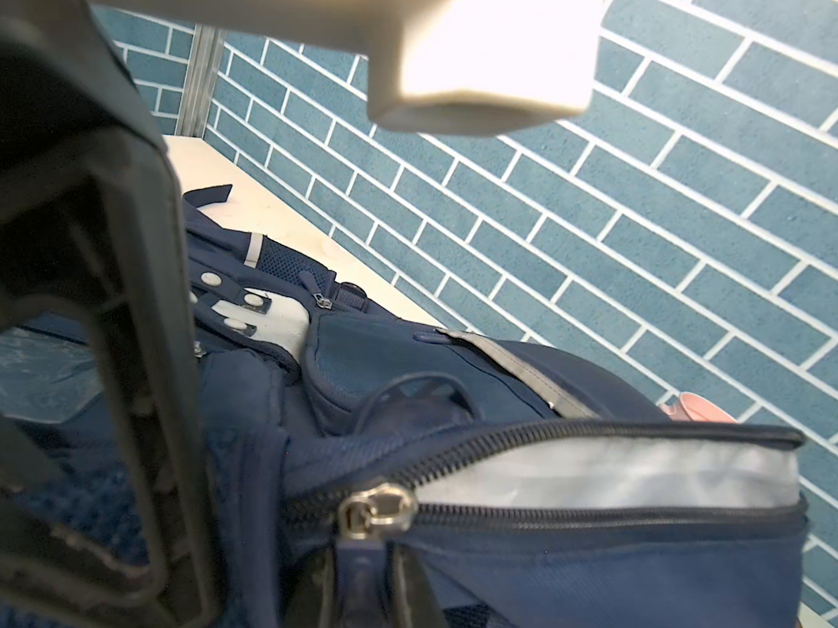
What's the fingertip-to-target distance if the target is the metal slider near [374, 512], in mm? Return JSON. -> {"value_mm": 15}
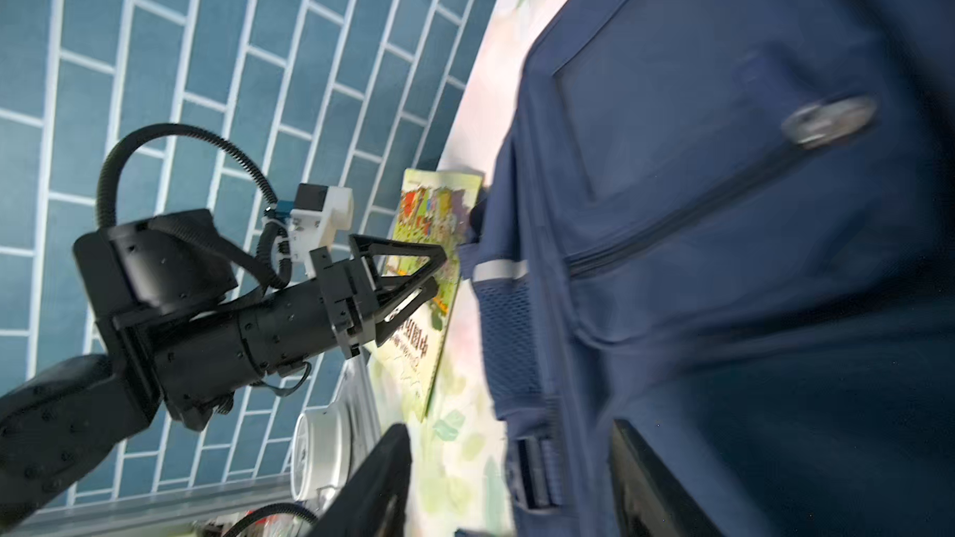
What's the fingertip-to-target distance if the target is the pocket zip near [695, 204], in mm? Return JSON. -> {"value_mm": 98}
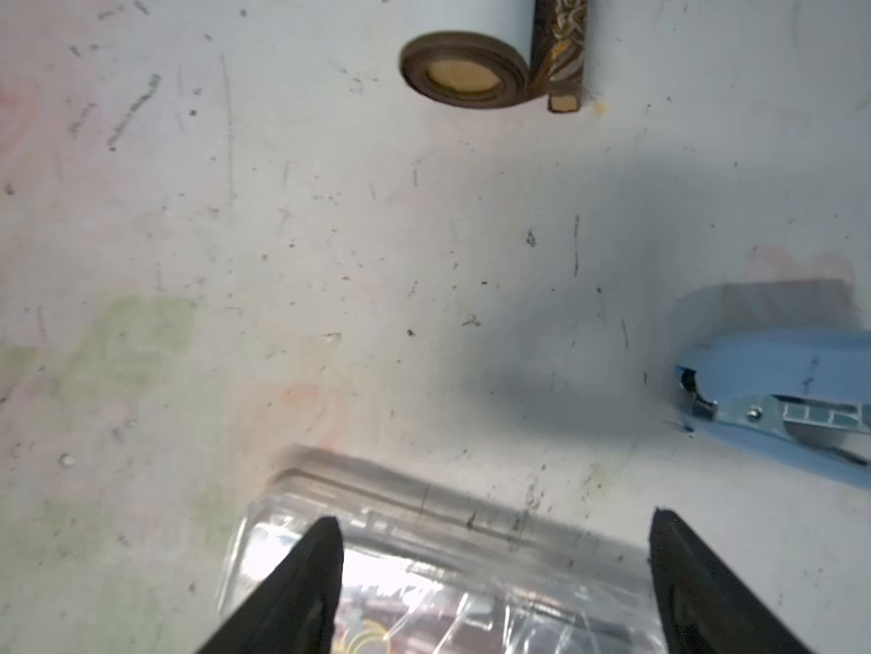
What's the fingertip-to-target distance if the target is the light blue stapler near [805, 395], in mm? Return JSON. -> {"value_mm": 94}
